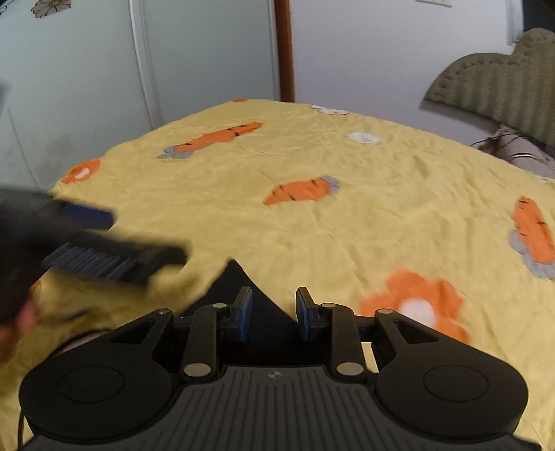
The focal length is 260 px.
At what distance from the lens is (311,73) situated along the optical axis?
117.4 centimetres

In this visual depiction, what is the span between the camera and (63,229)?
4.11 inches

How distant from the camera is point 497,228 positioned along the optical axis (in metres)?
0.25

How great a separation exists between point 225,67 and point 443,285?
3.568 feet

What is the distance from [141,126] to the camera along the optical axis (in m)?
0.74

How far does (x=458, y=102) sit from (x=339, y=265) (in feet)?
3.53

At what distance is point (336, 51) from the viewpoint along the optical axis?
3.390 ft

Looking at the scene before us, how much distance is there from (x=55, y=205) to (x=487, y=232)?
1.459ft

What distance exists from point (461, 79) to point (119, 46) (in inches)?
49.38

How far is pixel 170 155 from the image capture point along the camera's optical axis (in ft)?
1.41

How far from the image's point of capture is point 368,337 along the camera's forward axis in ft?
0.29

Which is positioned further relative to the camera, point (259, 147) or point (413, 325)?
point (259, 147)

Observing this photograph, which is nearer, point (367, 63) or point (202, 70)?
point (202, 70)

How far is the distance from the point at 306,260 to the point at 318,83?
122.8cm

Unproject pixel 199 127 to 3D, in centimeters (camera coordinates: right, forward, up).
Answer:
(-17.3, 53.7, 21.8)

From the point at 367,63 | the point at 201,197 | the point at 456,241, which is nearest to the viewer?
the point at 456,241

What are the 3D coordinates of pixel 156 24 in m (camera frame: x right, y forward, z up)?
(-0.401, 0.617, 0.679)

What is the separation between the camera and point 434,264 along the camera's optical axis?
21.6cm

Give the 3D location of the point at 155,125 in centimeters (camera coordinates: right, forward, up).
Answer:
(-41.2, 78.4, 34.3)

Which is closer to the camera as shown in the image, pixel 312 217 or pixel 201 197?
pixel 312 217

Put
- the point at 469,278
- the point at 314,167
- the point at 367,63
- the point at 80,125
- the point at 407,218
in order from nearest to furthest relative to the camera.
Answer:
the point at 469,278
the point at 407,218
the point at 314,167
the point at 80,125
the point at 367,63

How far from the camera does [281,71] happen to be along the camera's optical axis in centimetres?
118.3

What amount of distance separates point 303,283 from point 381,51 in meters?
1.17
